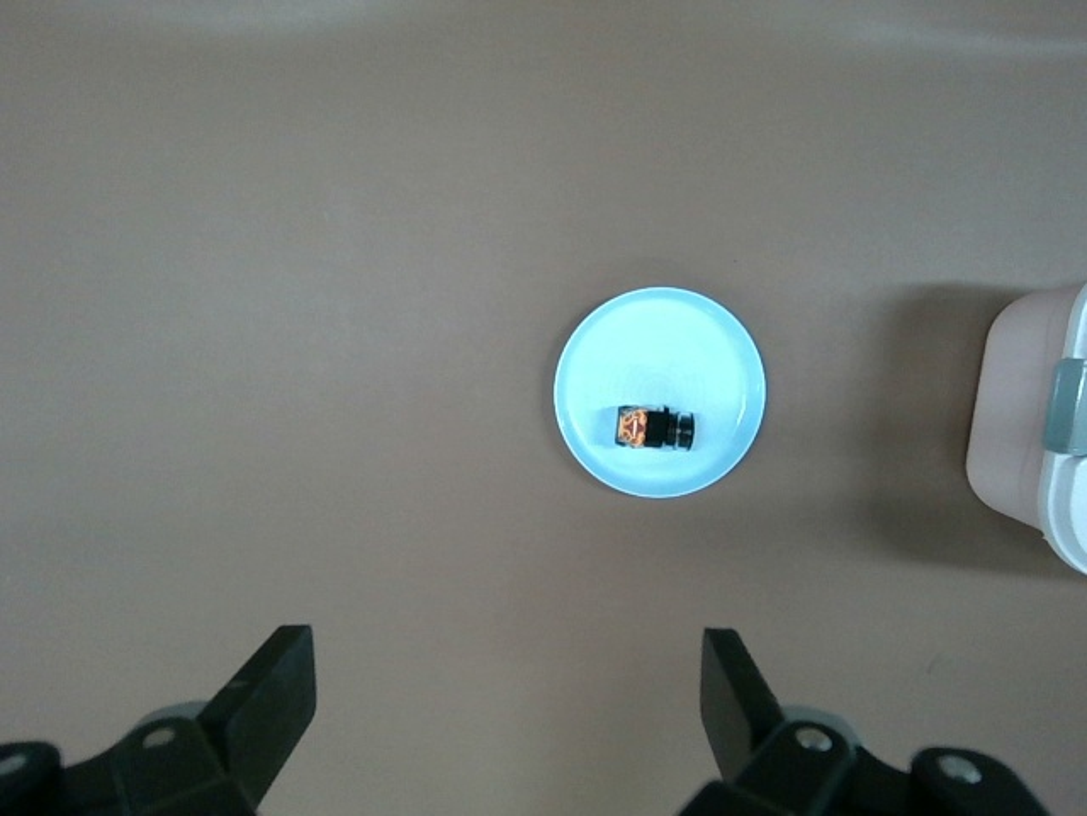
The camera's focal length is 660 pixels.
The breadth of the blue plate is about 18.6 cm.
